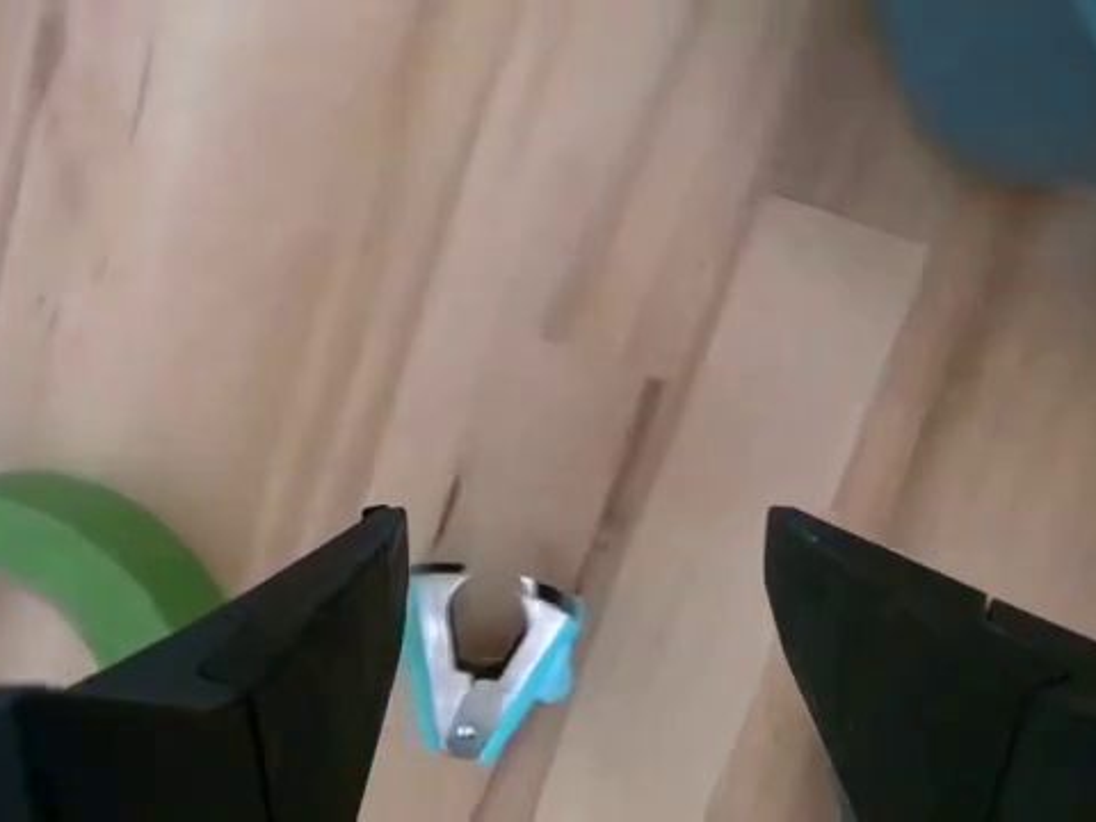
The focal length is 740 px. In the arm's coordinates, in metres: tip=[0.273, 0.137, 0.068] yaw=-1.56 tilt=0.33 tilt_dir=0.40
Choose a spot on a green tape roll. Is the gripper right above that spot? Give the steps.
Green tape roll: at (42, 528)
Where the gripper would land: (608, 478)
Gap right in the image ~ -0.138 m
Gap up in the image ~ -0.011 m
Image right, in the arm's axes = (cos(yaw), sin(yaw)) = (cos(-1.56), sin(-1.56)) = (0.011, -1.000)
Image up, in the arm's axes = (-sin(yaw), cos(yaw)) = (1.000, 0.011)
Move = gap right * image right + gap up * image up = -0.138 * (0.011, -1.000) + (-0.011) * (1.000, 0.011) = (-0.013, 0.138) m
Goal = tip + move = (0.273, 0.137) + (-0.013, 0.138) = (0.260, 0.275) m
Length of the move = sqrt((-0.013)**2 + 0.138**2) = 0.139 m
Lined up (within 0.02 m)? 0.139 >= 0.02, so no
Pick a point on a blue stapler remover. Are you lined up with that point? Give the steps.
Blue stapler remover: at (471, 706)
Where the gripper would land: (608, 478)
Gap right in the image ~ -0.034 m
Gap up in the image ~ -0.057 m
Image right, in the arm's axes = (cos(yaw), sin(yaw)) = (cos(-1.56), sin(-1.56)) = (0.011, -1.000)
Image up, in the arm's axes = (-sin(yaw), cos(yaw)) = (1.000, 0.011)
Move = gap right * image right + gap up * image up = -0.034 * (0.011, -1.000) + (-0.057) * (1.000, 0.011) = (-0.057, 0.033) m
Goal = tip + move = (0.273, 0.137) + (-0.057, 0.033) = (0.216, 0.170) m
Length of the move = sqrt((-0.057)**2 + 0.033**2) = 0.066 m
Lined up (within 0.02 m)? 0.066 >= 0.02, so no
